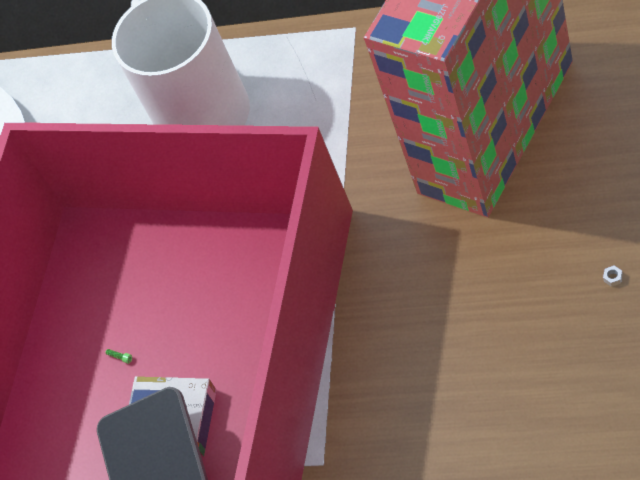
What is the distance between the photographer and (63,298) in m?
1.30

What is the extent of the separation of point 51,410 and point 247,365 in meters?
0.16

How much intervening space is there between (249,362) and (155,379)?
0.07 meters

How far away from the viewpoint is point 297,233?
114.2 centimetres

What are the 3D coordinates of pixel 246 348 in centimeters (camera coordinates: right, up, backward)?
(-5.7, -8.5, -123.7)

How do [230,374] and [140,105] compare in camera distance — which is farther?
[140,105]

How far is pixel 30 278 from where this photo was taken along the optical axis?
4.245ft

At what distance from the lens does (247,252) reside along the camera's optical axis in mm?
1282

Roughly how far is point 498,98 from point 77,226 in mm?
381

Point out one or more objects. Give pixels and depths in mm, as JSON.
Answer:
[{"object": "nut", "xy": [612, 271], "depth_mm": 1196}]

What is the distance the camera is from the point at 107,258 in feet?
4.30

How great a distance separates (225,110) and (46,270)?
0.20m

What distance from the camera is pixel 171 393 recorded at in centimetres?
117.1

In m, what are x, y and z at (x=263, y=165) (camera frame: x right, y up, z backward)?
(-0.044, 0.058, -1.232)

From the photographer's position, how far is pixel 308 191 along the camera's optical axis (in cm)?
116.4

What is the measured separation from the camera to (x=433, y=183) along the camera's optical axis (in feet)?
4.09

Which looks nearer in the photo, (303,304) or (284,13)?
(303,304)

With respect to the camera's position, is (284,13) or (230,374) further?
(284,13)
